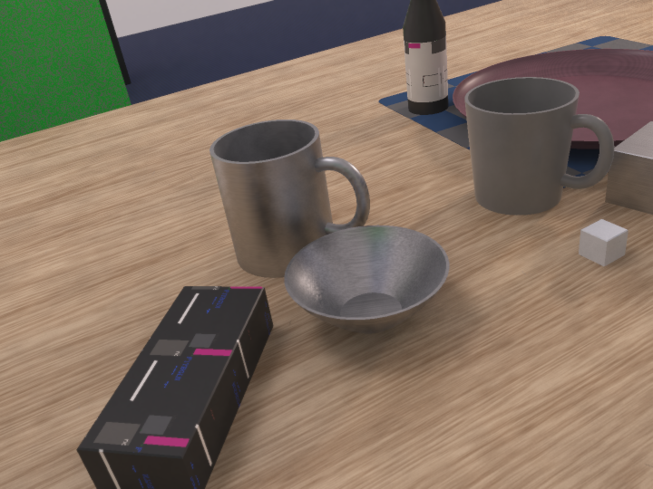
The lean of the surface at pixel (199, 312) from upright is 90 degrees.
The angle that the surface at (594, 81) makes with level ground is 0 degrees.
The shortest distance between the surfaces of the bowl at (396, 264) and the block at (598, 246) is 10.5 centimetres.
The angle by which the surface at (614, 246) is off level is 90 degrees.
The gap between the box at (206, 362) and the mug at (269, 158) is 5.6 centimetres.
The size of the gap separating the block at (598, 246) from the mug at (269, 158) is 14.7 centimetres.
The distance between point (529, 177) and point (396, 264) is 13.3 centimetres.
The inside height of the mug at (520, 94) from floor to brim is 8.5 centimetres.
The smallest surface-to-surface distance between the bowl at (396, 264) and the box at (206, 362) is 1.5 centimetres.
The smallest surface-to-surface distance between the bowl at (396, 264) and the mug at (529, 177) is 10.2 centimetres.
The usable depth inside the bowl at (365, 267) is 3.6 centimetres.
